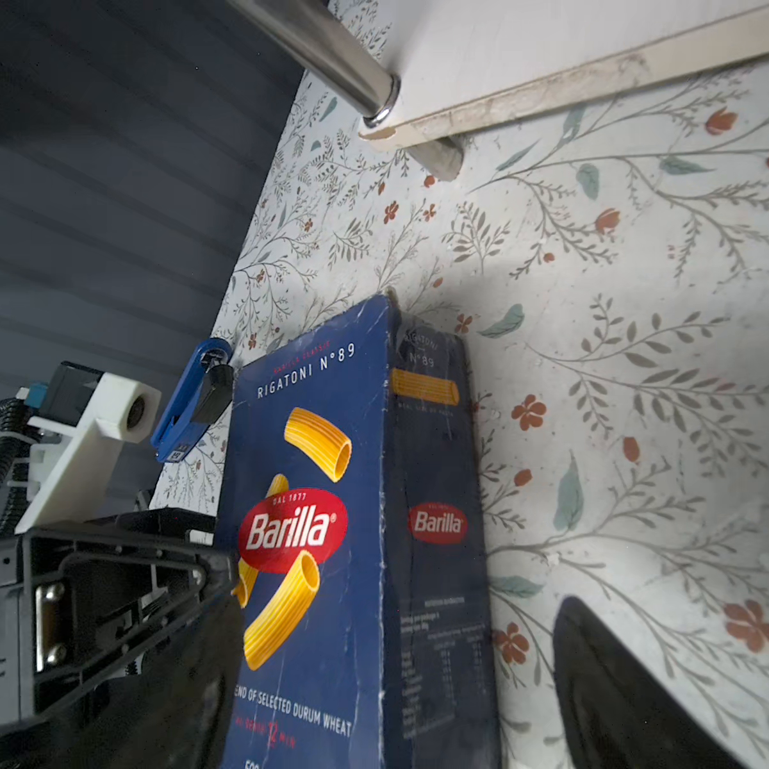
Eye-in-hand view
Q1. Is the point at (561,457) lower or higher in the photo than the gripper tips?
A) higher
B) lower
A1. A

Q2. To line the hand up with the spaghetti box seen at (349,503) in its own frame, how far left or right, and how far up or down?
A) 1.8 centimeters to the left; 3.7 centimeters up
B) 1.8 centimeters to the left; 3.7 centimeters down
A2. B

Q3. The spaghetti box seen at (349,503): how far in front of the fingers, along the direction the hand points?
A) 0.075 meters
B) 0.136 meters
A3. A

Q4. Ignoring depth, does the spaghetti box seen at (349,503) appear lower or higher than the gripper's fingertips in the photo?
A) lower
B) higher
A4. B

